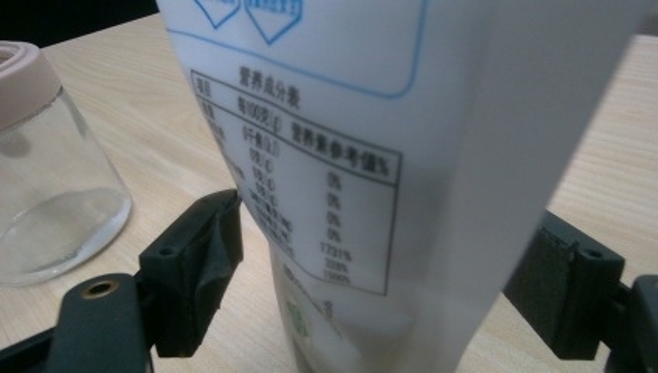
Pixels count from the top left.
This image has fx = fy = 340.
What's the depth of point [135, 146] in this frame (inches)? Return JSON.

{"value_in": 10.2}

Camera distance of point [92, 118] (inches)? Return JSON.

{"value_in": 11.8}

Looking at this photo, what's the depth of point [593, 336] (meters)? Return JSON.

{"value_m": 0.067}

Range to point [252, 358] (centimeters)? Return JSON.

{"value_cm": 13.4}

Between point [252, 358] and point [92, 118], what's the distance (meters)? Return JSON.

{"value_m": 0.279}

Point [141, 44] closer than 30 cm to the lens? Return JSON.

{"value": false}

